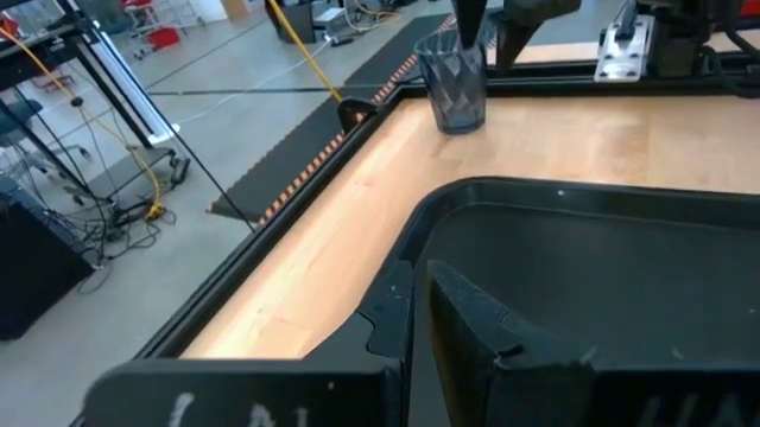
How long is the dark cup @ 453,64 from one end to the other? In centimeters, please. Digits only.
13.0
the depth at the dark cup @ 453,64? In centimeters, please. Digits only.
45.4
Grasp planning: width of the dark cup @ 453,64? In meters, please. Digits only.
0.076
